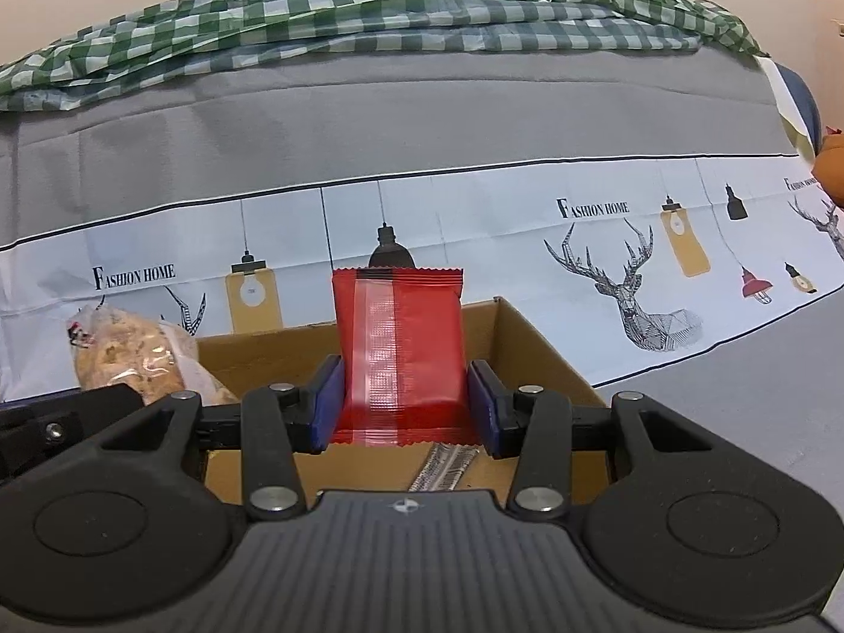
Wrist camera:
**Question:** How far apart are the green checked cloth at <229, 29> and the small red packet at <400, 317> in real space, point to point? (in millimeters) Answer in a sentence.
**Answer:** The distance from the green checked cloth at <229, 29> to the small red packet at <400, 317> is 506mm.

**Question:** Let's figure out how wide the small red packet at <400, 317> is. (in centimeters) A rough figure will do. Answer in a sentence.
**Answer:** The estimated width of the small red packet at <400, 317> is 4cm.

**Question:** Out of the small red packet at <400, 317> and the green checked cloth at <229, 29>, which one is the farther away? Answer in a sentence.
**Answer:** Between the green checked cloth at <229, 29> and the small red packet at <400, 317>, the one that lies farther from the camera is the green checked cloth.

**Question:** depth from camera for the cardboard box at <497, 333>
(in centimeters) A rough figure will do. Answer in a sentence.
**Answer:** The cardboard box at <497, 333> is at a depth of 37cm.

